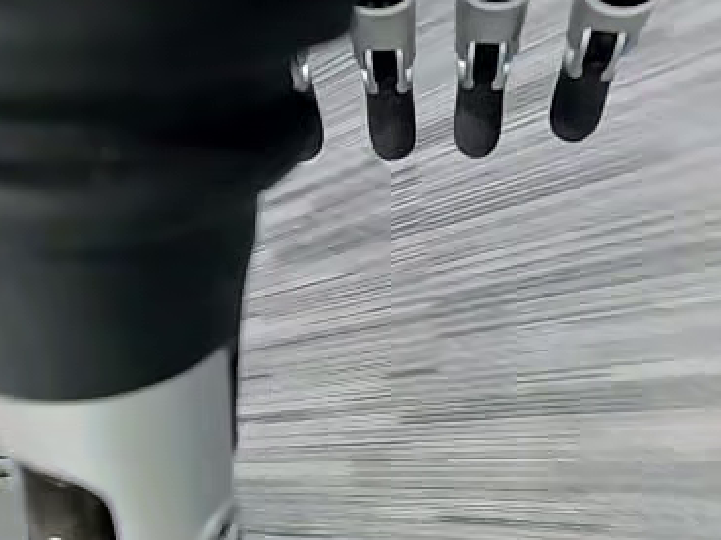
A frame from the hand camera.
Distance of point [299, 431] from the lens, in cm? 80.2
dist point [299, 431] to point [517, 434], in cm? 30.3
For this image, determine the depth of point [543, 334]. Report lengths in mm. 607
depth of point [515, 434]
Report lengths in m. 0.619
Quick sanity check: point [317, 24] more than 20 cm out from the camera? no
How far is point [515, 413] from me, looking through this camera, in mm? 621
